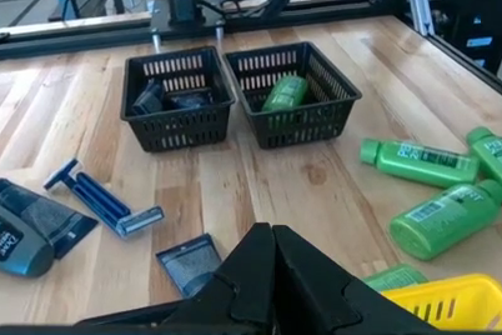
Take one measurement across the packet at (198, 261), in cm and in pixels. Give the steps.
Real size ≈ 3.9 cm
Endpoints: (169, 277), (217, 252)
Size in pixels = √((217 − 169)² + (277 − 252)²) = 54 px
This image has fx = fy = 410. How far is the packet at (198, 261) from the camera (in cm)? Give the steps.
Depth = focal length × real size / size in pixels = 410 × 3.9 / 54 = 29.6 cm
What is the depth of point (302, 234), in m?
0.33
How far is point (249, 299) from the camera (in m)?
0.07
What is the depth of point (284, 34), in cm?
67.6
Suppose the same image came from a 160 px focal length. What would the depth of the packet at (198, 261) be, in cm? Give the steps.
Depth = focal length × real size / size in pixels = 160 × 3.9 / 54 = 11.6 cm
